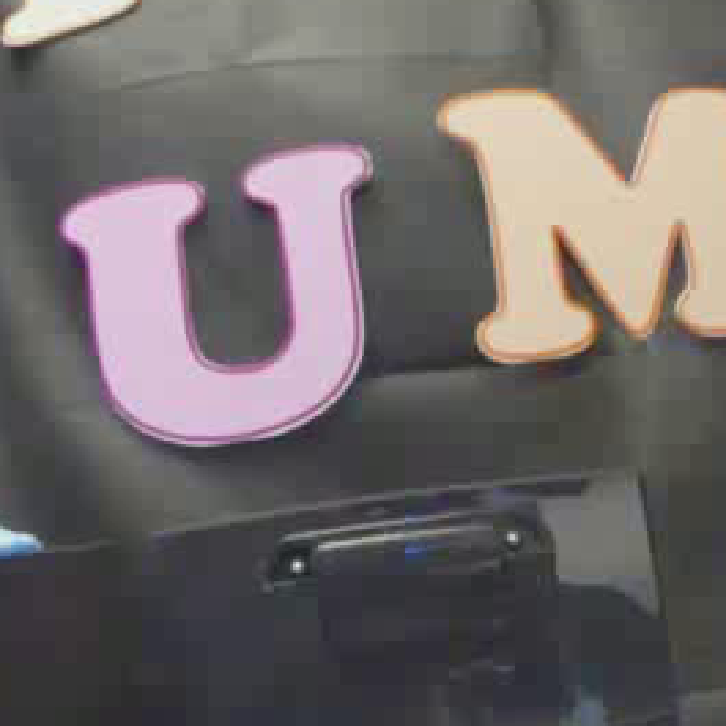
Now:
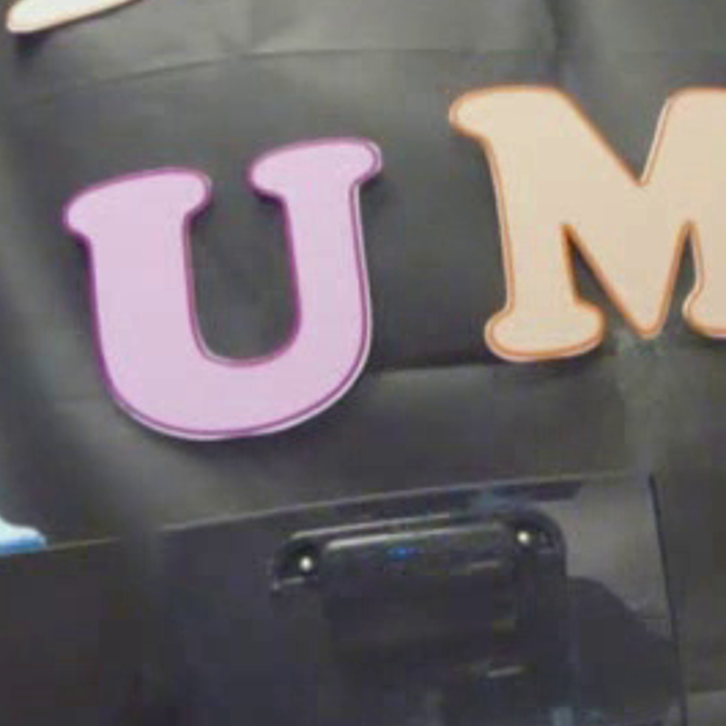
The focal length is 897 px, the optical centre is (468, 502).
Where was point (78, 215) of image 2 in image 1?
[74, 225]
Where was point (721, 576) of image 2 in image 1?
[718, 575]
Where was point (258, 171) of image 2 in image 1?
[251, 179]
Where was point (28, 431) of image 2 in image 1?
[29, 439]
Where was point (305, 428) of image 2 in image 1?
[301, 433]
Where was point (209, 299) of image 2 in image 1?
[204, 307]
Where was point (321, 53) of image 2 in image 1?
[313, 61]
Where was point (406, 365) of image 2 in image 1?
[401, 369]
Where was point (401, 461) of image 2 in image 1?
[396, 464]
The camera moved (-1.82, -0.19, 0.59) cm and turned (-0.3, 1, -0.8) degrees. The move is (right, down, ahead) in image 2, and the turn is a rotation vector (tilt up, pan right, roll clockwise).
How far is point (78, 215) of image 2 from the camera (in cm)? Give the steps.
In image 1: (74, 225)
Lens distortion: too large to triangulate
Depth by eye: about 78.0 cm
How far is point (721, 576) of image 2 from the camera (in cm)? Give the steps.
In image 1: (718, 575)
Lens distortion: too large to triangulate
Depth by eye: about 82.2 cm
